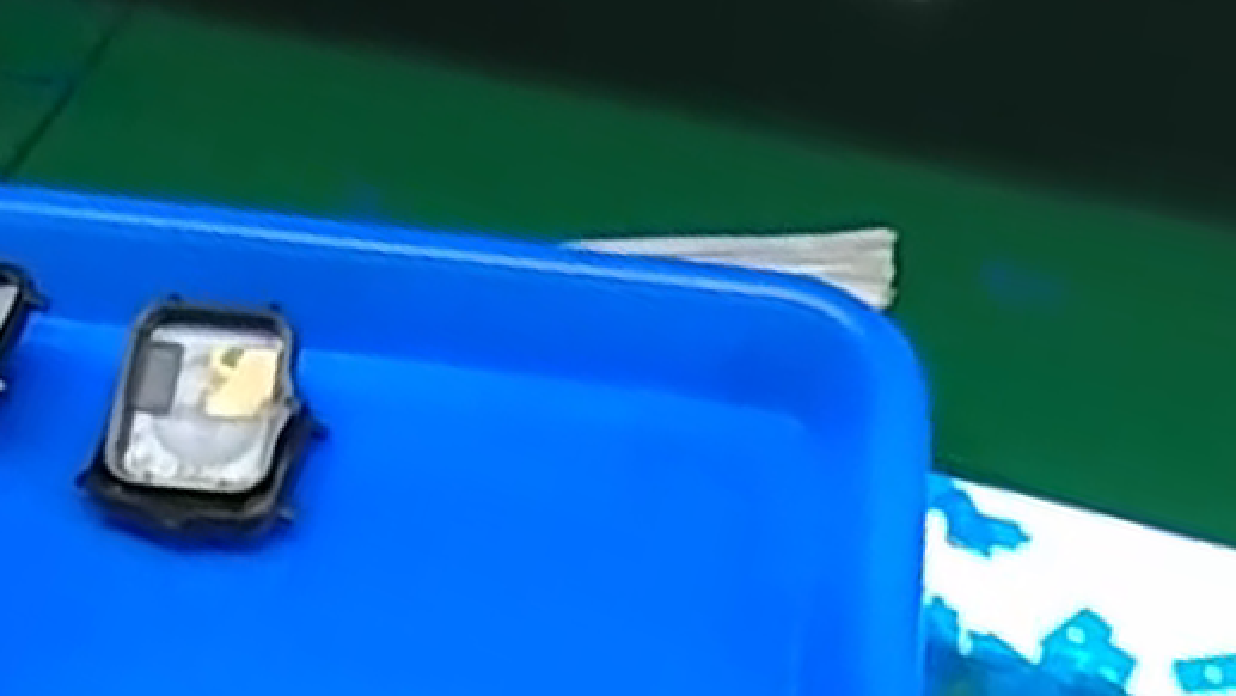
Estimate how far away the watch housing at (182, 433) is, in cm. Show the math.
Edge pixels: (198, 303), (198, 538)
Physical size ≈ 5.2 cm
Size in pixels = 538 - 303 = 235 px
Focal length ≈ 1830 px
Depth = focal length * physical size / size in pixels = 1830 * 5.2 / 235 = 40.5 cm
